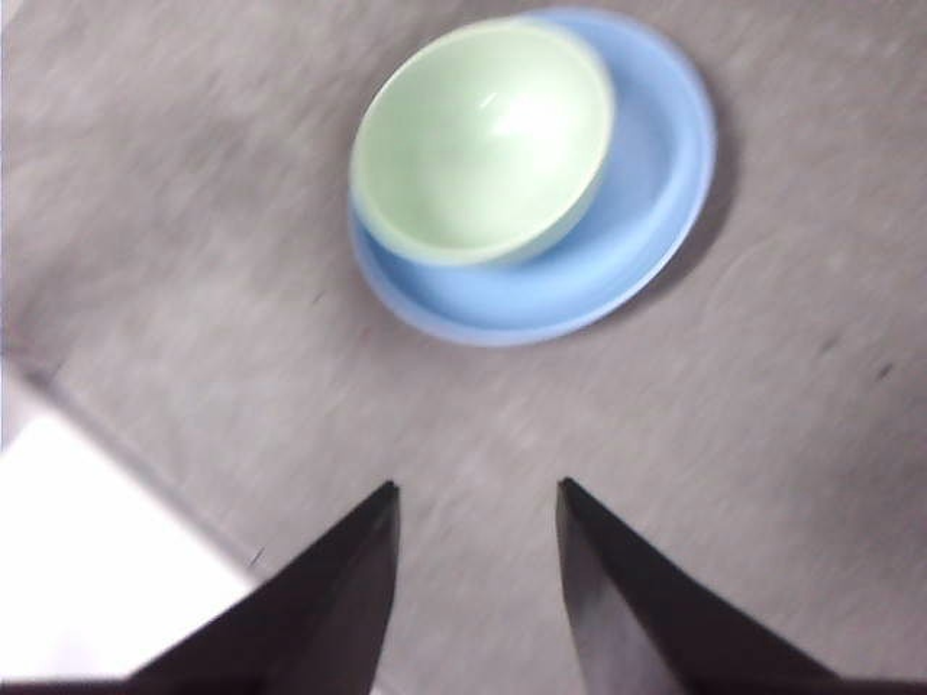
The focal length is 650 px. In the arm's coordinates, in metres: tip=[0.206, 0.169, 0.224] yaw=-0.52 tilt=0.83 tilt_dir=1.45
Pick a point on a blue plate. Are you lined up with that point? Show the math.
Blue plate: pixel (542, 297)
Going straight down, the gripper lands at: (648, 565)
Error right in the image ≈ -0.042 m
Error up in the image ≈ 0.135 m
Image right, in the arm's axes = (cos(yaw), sin(yaw)) = (cos(-0.52), sin(-0.52)) = (0.868, -0.497)
Image up, in the arm's axes = (-sin(yaw), cos(yaw)) = (0.497, 0.868)
Move = error right × image right + error up × image up = -0.042 × (0.868, -0.497) + 0.135 × (0.497, 0.868) = (0.031, 0.138) m
Target = tip + move = (0.206, 0.169) + (0.031, 0.138) = (0.237, 0.307) m
Length of the move = √(0.031² + 0.138²) = 0.141 m
Lined up (within 0.02 m)? 0.141 ≥ 0.02, so no
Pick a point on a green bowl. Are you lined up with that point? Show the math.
Green bowl: pixel (481, 144)
Going straight down, the gripper lands at: (648, 565)
Error right in the image ≈ -0.071 m
Error up in the image ≈ 0.233 m
Image right, in the arm's axes = (cos(yaw), sin(yaw)) = (cos(-0.52), sin(-0.52)) = (0.868, -0.497)
Image up, in the arm's axes = (-sin(yaw), cos(yaw)) = (0.497, 0.868)
Move = error right × image right + error up × image up = -0.071 × (0.868, -0.497) + 0.233 × (0.497, 0.868) = (0.054, 0.238) m
Target = tip + move = (0.206, 0.169) + (0.054, 0.238) = (0.260, 0.407) m
Length of the move = √(0.054² + 0.238²) = 0.244 m
Lined up (within 0.02 m)? 0.244 ≥ 0.02, so no
